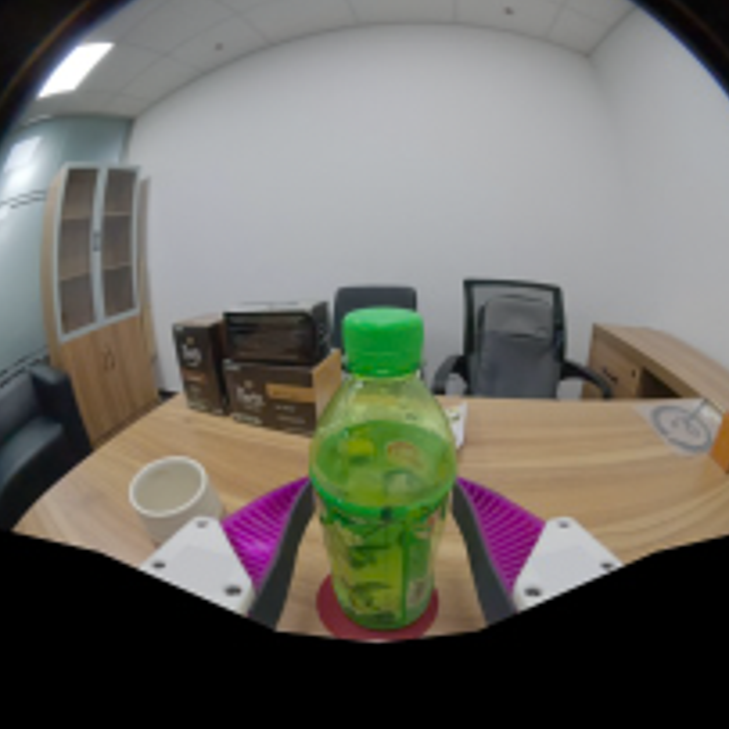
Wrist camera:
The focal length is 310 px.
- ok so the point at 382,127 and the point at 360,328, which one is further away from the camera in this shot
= point at 382,127
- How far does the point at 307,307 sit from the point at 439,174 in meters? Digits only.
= 1.325
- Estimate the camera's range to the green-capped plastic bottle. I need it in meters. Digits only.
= 0.105
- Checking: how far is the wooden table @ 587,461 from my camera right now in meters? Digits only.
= 0.300
